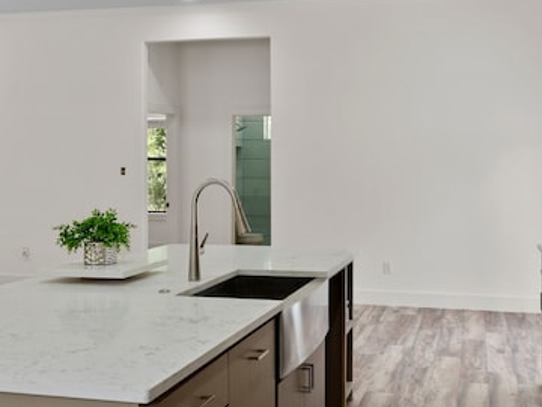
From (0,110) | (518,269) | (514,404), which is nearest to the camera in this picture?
(514,404)

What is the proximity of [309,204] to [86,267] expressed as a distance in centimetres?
432

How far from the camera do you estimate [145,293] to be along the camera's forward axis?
99.4 inches

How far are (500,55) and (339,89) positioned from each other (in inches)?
60.0

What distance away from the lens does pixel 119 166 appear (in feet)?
24.9

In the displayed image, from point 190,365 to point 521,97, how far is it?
18.1ft

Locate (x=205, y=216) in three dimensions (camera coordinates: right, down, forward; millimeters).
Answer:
(-821, 159, 9028)

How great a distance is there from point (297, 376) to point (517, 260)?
4372 mm

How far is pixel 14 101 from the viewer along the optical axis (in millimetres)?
7883

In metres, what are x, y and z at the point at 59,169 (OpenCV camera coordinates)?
(-2.28, -0.37, 7.78)

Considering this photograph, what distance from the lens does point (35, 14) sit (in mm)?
7743

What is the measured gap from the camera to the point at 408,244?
6722 mm

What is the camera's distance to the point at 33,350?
175 centimetres

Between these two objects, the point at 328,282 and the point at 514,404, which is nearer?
the point at 328,282

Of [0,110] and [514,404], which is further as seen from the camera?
[0,110]

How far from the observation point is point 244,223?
8.97ft

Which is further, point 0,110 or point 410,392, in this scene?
point 0,110

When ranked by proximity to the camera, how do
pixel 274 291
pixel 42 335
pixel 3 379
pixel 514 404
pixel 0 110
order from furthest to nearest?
pixel 0 110 > pixel 514 404 > pixel 274 291 > pixel 42 335 > pixel 3 379

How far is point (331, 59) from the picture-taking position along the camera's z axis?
6.85 meters

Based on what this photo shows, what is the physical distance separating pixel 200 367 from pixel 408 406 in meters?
2.50

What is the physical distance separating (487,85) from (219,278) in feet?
14.5

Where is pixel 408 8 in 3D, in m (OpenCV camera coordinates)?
(1.30, -1.83, 6.61)

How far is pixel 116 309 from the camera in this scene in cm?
224
